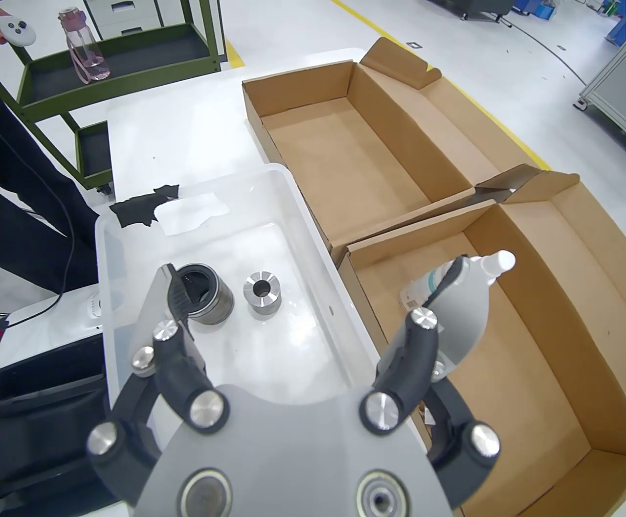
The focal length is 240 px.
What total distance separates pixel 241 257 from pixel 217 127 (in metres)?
0.259

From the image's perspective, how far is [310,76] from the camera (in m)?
0.391

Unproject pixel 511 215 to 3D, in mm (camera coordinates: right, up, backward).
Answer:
(254, 39, -270)

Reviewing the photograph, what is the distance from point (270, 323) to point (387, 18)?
8.810 feet

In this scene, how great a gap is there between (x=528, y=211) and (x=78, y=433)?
2.997 ft

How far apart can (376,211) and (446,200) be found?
9.5cm

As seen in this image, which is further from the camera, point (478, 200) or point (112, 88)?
point (112, 88)

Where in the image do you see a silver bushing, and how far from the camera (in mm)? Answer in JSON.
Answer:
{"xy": [262, 291], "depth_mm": 254}

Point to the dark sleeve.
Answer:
(205,293)

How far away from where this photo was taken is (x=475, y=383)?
0.249 metres

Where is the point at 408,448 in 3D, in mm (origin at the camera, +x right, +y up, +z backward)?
(24, -46, -50)

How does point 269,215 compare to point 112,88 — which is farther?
point 112,88

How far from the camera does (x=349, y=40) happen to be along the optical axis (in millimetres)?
1654

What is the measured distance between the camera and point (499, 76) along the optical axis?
1483 mm

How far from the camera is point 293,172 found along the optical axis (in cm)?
37.1

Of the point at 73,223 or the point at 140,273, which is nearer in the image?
the point at 140,273

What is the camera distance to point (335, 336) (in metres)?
0.269

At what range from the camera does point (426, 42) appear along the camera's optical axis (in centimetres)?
166.8

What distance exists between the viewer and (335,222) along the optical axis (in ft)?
1.099
